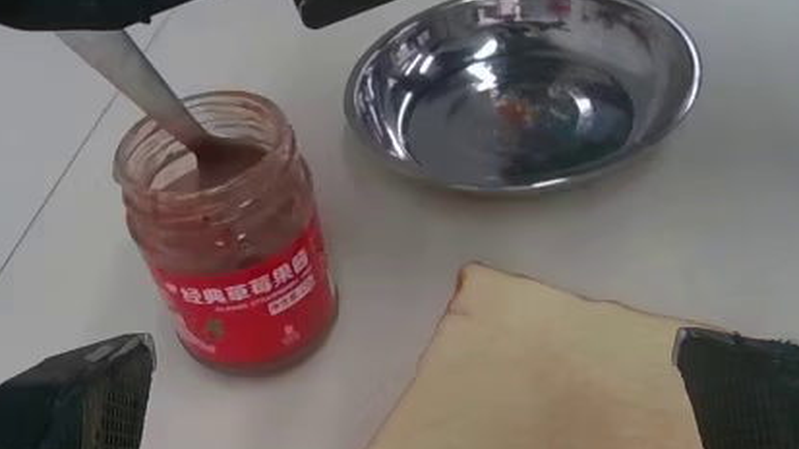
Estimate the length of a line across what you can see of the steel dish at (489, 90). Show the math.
True size ≈ 14.0 cm
Endpoints: (344, 99), (699, 79)
Size in pixels = √((699 − 344)² + (99 − 79)²) = 356 px
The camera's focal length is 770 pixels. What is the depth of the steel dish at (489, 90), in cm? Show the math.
Depth = focal length × true size ÷ size in pixels = 770 × 14.0 ÷ 356 = 30.3 cm
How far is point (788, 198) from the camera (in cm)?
26.1
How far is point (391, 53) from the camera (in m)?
0.342
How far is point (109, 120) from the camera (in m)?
0.386
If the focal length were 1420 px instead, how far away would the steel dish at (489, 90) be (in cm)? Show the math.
Depth = focal length × true size ÷ size in pixels = 1420 × 14.0 ÷ 356 = 55.8 cm
